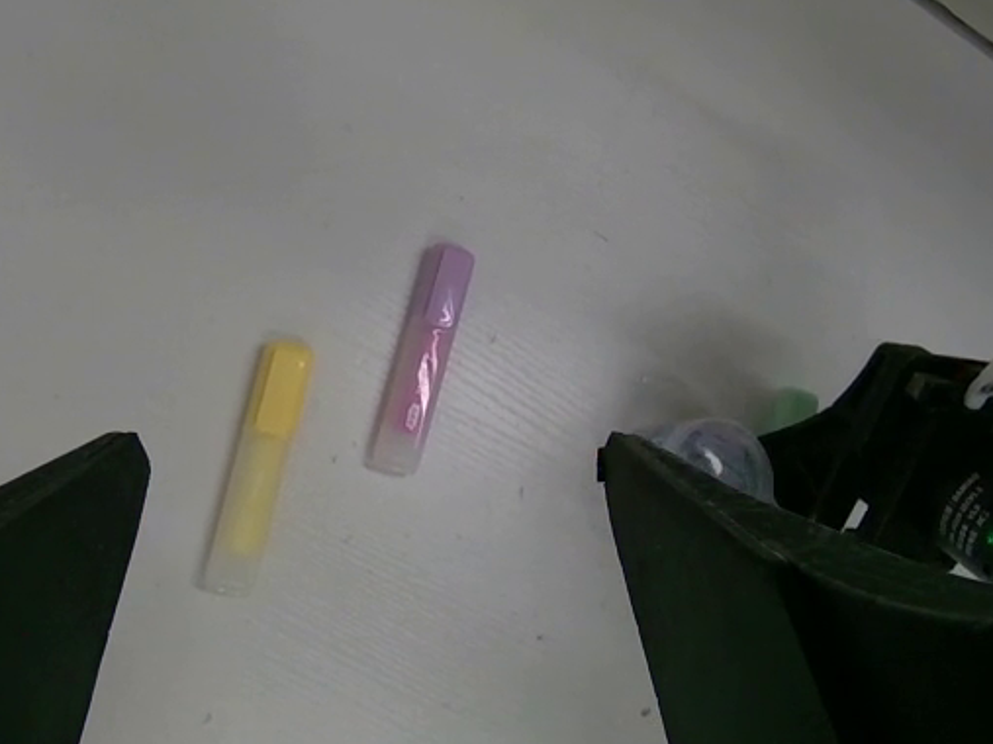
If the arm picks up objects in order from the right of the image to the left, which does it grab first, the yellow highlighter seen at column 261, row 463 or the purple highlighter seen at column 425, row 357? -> the purple highlighter
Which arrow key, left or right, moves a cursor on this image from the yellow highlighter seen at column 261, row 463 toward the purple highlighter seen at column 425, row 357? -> right
